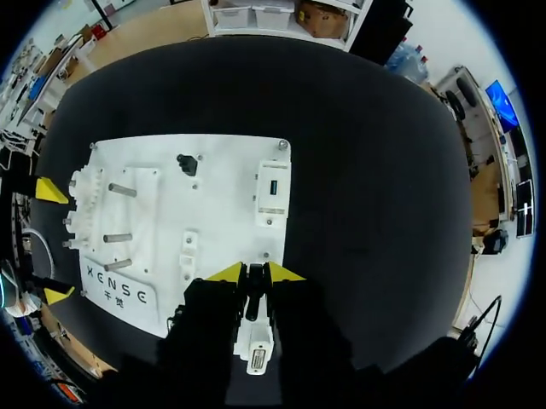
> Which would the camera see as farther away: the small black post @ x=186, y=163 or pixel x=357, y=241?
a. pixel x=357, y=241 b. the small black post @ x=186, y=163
a.
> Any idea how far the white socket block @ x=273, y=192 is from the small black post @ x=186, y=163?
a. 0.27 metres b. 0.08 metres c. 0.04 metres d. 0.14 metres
b.
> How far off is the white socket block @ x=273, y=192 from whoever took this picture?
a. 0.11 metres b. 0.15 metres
b.
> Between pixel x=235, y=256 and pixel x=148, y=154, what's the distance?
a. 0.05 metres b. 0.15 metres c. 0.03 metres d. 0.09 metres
b.
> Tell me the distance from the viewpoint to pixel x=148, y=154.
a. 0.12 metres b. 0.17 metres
b.
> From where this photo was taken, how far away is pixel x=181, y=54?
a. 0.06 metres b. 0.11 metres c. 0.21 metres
c.
